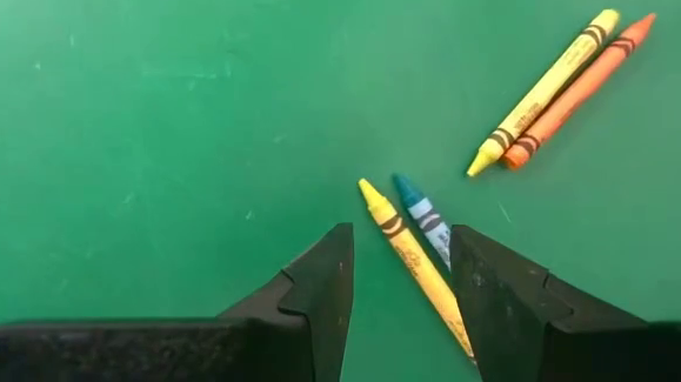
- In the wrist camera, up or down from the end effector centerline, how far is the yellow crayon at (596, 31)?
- up 58 millimetres
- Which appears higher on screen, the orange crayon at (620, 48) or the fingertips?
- the orange crayon at (620, 48)
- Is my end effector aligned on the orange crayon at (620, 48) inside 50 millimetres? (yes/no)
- no
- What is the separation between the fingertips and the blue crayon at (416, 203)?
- 38 millimetres
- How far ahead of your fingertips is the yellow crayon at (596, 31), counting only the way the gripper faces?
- 69 millimetres
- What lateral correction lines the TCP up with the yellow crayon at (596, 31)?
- right 83 millimetres
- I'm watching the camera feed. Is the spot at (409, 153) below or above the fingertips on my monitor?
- above
